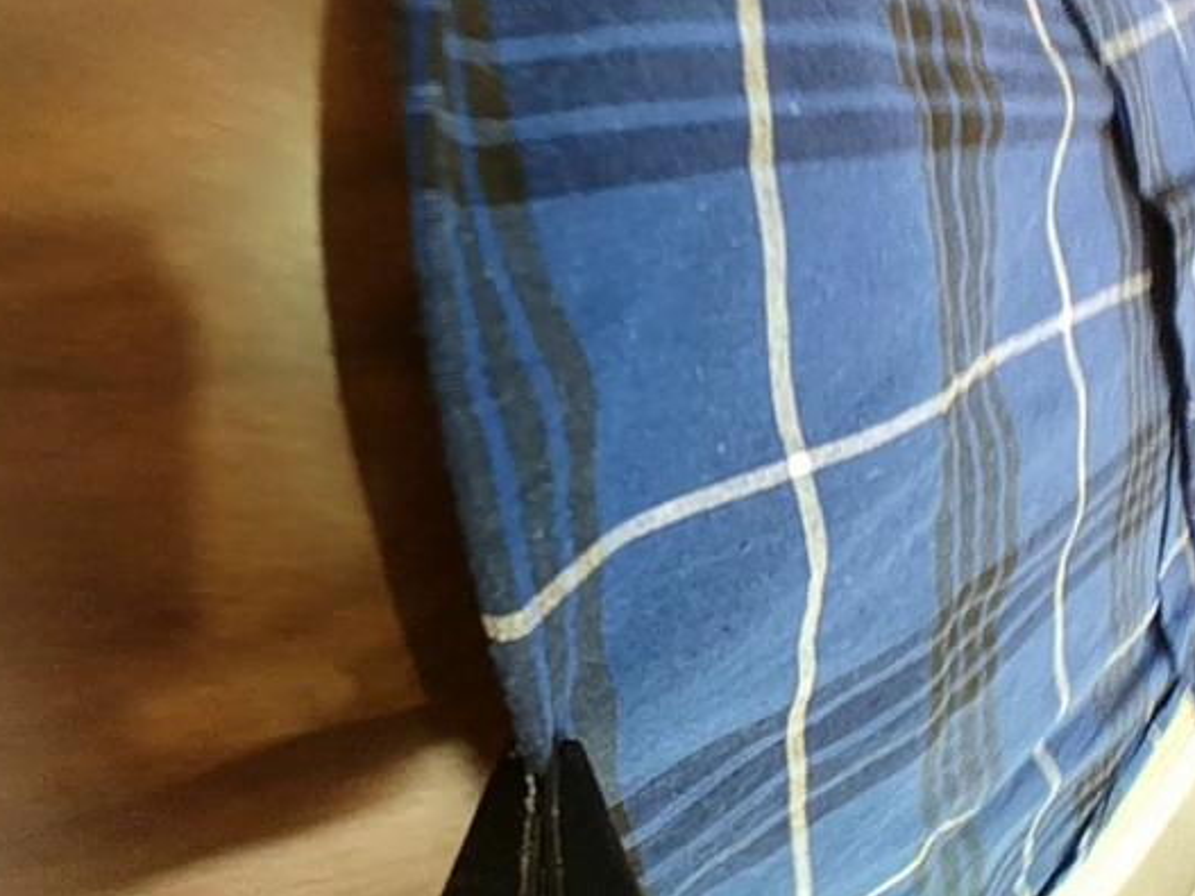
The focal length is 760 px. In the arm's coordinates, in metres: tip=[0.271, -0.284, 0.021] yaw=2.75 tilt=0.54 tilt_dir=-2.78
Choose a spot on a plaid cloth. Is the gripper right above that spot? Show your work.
Plaid cloth: pixel (824, 128)
Spot straight below the gripper: (499, 721)
Offset right in the picture ~ 0.054 m
Offset up in the picture ~ 0.093 m
Picture right, in the arm's axes = (cos(yaw), sin(yaw)) = (cos(2.75), sin(2.75)) = (-0.924, 0.382)
Picture up, in the arm's axes = (-sin(yaw), cos(yaw)) = (-0.382, -0.924)
Move = offset right * picture right + offset up * picture up = 0.054 * (-0.924, 0.382) + 0.093 * (-0.382, -0.924) = (-0.085, -0.065) m
Target = tip + move = (0.271, -0.284) + (-0.085, -0.065) = (0.186, -0.349) m
Length of the move = sqrt((-0.085)**2 + (-0.065)**2) = 0.107 m
Lined up (within 0.02 m)? 0.107 >= 0.02, so no
